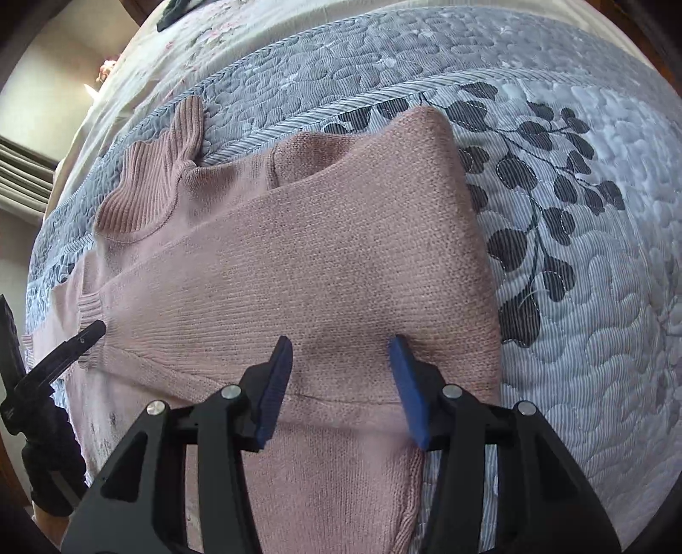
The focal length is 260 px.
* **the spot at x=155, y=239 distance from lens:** 20.1 centimeters.
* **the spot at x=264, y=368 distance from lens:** 9.2 centimeters.
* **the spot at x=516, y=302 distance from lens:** 10.1 centimeters.
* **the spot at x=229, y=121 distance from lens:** 20.7 centimeters.
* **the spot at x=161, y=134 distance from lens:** 25.1 centimeters.
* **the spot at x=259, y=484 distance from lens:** 11.9 centimeters.
